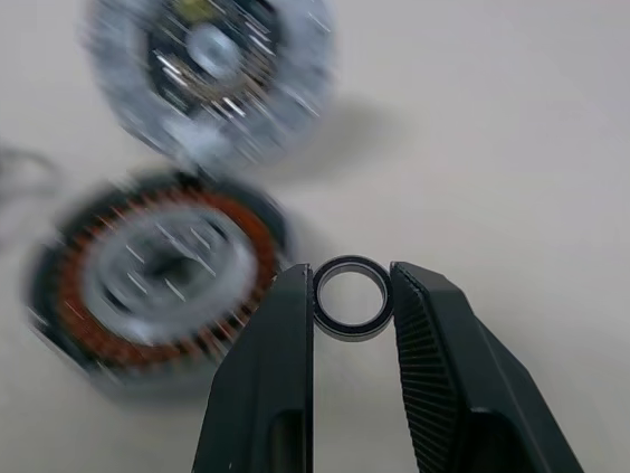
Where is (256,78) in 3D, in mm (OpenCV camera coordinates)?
(-23, -63, 172)

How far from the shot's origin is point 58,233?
16.4 cm

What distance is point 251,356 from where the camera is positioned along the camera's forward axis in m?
0.069

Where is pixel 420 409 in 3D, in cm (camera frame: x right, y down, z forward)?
(1.8, 3.0, 7.6)

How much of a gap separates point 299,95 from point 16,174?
15.2 cm

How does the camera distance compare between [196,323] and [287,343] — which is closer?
[287,343]

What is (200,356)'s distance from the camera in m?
0.136

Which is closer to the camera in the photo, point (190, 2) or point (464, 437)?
point (464, 437)

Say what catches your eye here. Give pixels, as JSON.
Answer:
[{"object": "small dark ring", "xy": [352, 300]}]

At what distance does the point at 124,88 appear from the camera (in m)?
0.168

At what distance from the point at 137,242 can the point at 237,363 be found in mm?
113

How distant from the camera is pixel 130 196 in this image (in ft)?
0.585

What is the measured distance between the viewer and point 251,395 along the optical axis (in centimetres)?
6.3

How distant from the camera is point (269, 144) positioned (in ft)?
0.584

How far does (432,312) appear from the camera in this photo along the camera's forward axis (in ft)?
0.246

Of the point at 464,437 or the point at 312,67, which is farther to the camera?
the point at 312,67

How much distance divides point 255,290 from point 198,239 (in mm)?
33

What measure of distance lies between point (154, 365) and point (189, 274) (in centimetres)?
3.4
